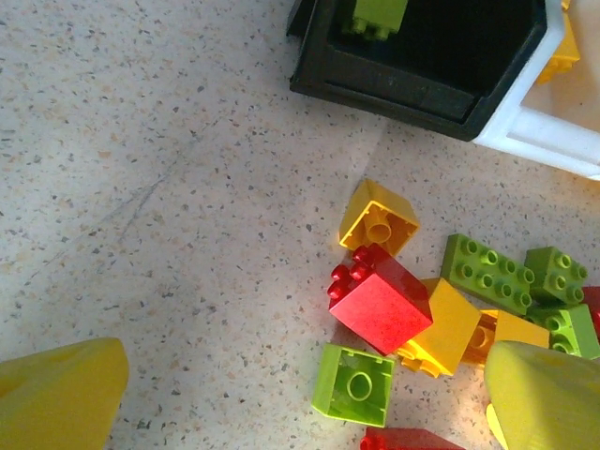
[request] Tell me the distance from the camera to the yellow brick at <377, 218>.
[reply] Approx. 7.6 in.
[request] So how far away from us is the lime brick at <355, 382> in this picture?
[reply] Approx. 7.0 in.
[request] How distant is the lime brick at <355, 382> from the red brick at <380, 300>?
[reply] Approx. 1.7 in.
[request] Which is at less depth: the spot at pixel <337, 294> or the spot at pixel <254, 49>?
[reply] The spot at pixel <337, 294>.
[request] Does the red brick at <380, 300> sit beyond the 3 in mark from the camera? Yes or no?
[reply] Yes.
